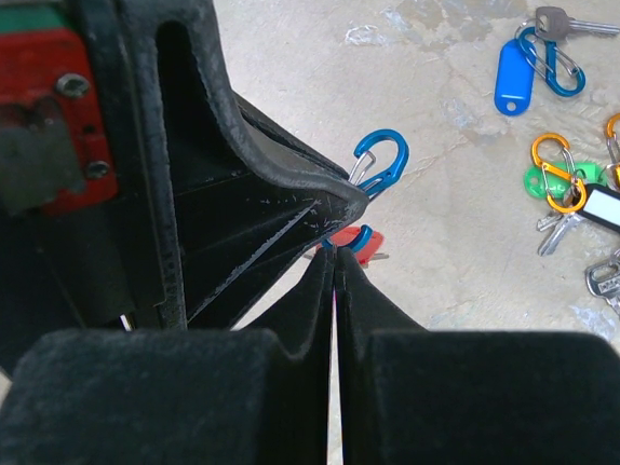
<question>If you sort the blue tag at pixel (x=516, y=73) and the blue clip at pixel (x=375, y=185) by negative x ascending, which is at index 0, the blue clip or the blue tag at pixel (x=516, y=73)?</question>
<answer>the blue tag</answer>
<question>If the photo were rotated 90 degrees clockwise, which would be further left: the blue tag at pixel (x=516, y=73) or the blue clip?</question>
<answer>the blue clip</answer>
<question>From the camera's view, to catch the blue clip before it topples sideways into the blue tag at pixel (x=516, y=73), put the support on its left or right side?</question>
<answer>right</answer>
<question>When rendering a z-buffer whose values increase with distance from the camera, which has the smaller value, the blue tag at pixel (x=516, y=73) or the blue clip?</question>
<answer>the blue clip</answer>
<question>Using screen coordinates where y increases downward, is the dy needed to move a cursor from the blue tag at pixel (x=516, y=73) to the blue clip positive or negative?</question>
<answer>positive</answer>
<question>If the camera were focused on the blue clip, would switching to the blue tag at pixel (x=516, y=73) mean focusing farther away?</question>
<answer>yes</answer>
